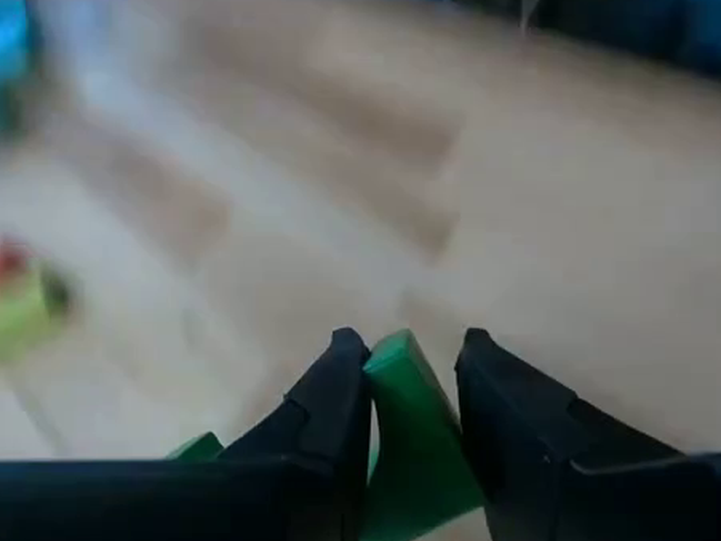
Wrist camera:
<question>What's the depth of the spot at x=582, y=100 in this frame? A rough figure will do.</question>
<answer>About 22 cm.</answer>
<question>I want the one farther from the camera, the spot at x=69, y=314 or the spot at x=462, y=440.</question>
<answer>The spot at x=69, y=314.</answer>
<question>I want to know how far the spot at x=462, y=440 is from the spot at x=69, y=314. A rough figure will do.</question>
<answer>About 23 cm.</answer>
<question>please estimate depth for the spot at x=67, y=412
A rough figure will do.</question>
<answer>About 23 cm.</answer>
<question>Let me check the distance from the spot at x=608, y=119 to the spot at x=683, y=79. A rough figure will do.</question>
<answer>About 3 cm.</answer>
<question>If I'm looking through this camera, how far away is the spot at x=608, y=119? A rough figure will do.</question>
<answer>About 21 cm.</answer>
